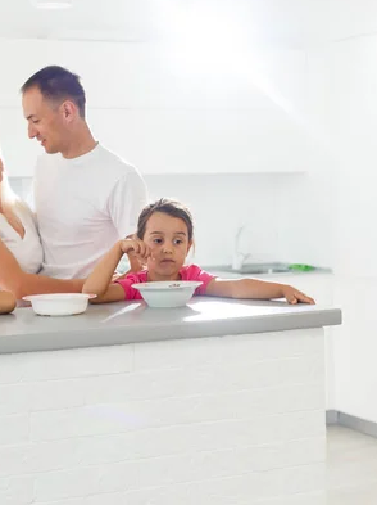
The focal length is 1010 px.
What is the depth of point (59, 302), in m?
2.52
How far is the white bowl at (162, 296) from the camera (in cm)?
268.4
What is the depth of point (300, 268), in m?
5.69
